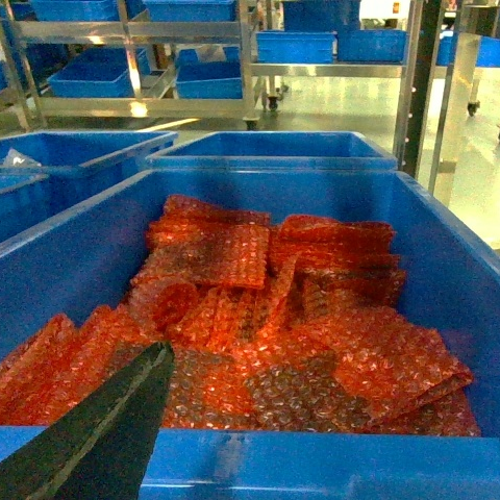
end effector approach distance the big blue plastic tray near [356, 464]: 0.2 inches
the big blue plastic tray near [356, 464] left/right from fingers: Right 0.4 inches
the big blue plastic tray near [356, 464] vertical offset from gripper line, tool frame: Down 2.0 inches
